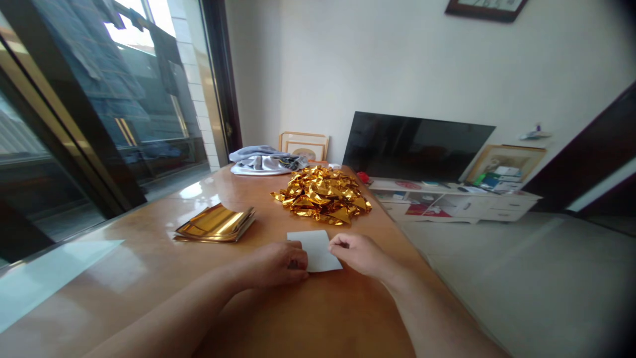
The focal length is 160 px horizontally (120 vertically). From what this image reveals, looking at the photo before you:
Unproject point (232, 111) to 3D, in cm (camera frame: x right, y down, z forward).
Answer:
(-65.8, -72.9, 120.0)

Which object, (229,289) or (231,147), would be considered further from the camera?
(231,147)

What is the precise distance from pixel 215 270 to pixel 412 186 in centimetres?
173.1

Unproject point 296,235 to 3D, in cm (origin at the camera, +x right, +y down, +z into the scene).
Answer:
(-5.8, 17.5, 40.6)

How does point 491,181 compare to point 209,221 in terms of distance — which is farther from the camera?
point 491,181

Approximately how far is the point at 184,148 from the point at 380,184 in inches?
78.55

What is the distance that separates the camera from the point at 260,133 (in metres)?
1.556

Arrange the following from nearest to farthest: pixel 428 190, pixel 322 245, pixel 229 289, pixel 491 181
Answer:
pixel 229 289
pixel 322 245
pixel 428 190
pixel 491 181

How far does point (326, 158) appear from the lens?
1.647 metres

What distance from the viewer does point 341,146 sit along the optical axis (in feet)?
4.891

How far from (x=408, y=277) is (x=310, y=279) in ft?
0.572

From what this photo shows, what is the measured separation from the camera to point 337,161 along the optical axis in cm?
156.7

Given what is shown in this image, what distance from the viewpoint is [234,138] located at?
4.398ft

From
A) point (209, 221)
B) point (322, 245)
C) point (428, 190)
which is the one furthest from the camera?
point (428, 190)

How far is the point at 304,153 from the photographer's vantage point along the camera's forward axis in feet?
5.286

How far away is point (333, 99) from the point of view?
1485 millimetres

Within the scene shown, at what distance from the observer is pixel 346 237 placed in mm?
314

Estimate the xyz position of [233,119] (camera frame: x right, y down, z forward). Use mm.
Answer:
(-669, -661, 1232)

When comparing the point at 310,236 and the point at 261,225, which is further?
the point at 261,225

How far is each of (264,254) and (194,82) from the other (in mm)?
1544

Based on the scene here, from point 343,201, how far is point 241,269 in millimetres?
403

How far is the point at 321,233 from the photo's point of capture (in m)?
0.421

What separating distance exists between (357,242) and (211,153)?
1.650 m
